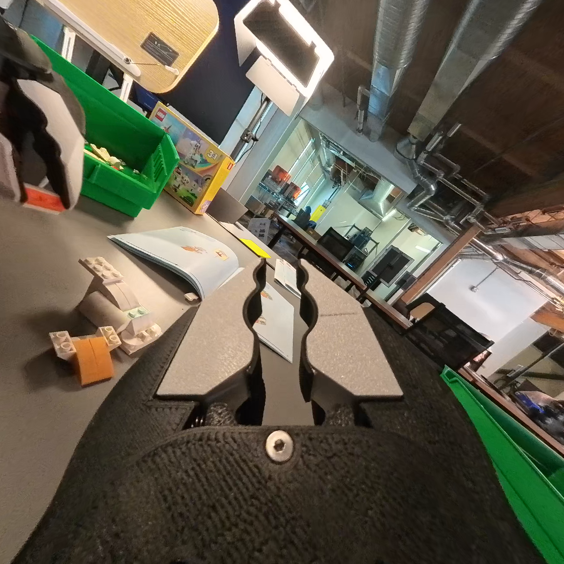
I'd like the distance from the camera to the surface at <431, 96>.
2792mm

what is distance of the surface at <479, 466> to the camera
50mm

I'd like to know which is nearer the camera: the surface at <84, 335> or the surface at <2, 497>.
The surface at <2, 497>

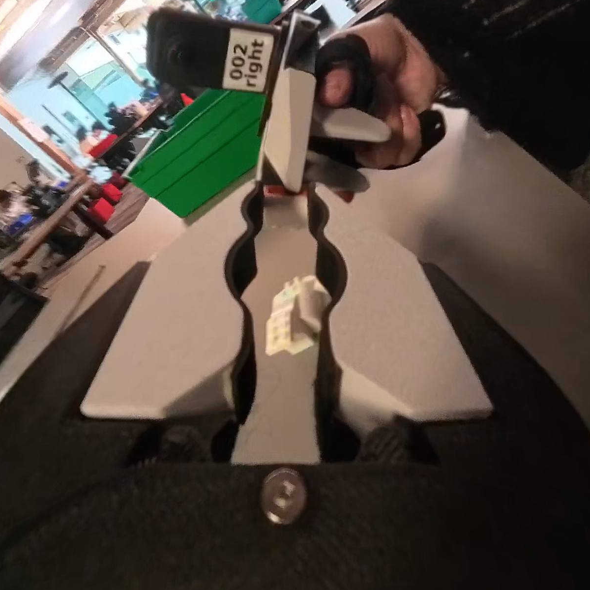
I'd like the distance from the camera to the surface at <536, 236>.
194mm

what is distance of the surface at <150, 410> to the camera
68mm

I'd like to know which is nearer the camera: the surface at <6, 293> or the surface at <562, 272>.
The surface at <562, 272>

